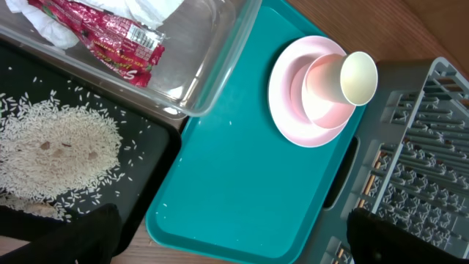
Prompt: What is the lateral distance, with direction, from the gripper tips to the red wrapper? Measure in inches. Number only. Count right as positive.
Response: -4.9

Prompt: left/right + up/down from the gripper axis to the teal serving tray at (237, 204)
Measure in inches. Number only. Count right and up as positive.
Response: [0.1, -8.4]

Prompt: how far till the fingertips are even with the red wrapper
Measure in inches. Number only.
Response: 7.9

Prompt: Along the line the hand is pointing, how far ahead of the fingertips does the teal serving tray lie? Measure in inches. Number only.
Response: 9.3

